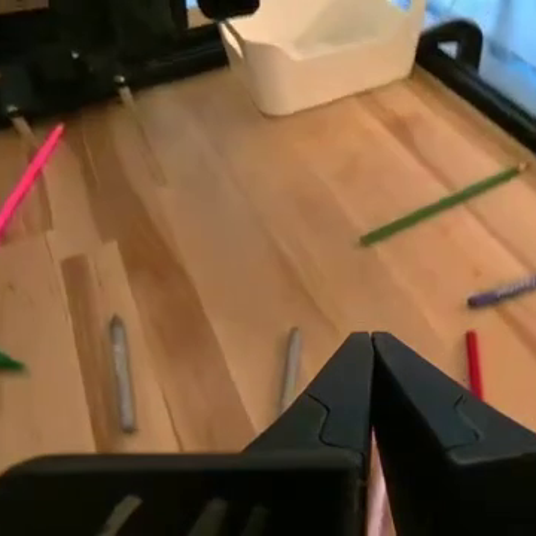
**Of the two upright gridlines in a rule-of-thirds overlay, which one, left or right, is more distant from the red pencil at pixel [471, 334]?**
left

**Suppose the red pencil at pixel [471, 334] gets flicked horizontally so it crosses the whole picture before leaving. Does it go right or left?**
left

